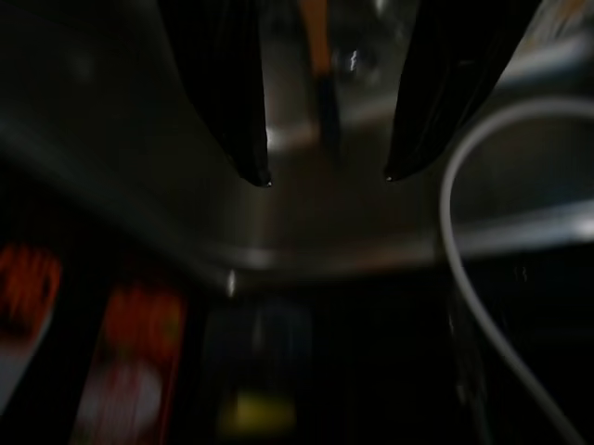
(1) From where this photo was taken, how far away is the point at (222, 364) in cm? No need to be exact.
Solution: 43cm
(2) From where this photo was taken, how far away is the orange handle at (316, 38) in cm? No need to be exact.
Solution: 37cm
(3) From where this photo was taken, how far away is the point at (52, 264) in cm? No need to be exact.
Solution: 34cm
(4) From where this photo was taken, how far away is the point at (4, 381) in cm? No need to be exact.
Solution: 30cm
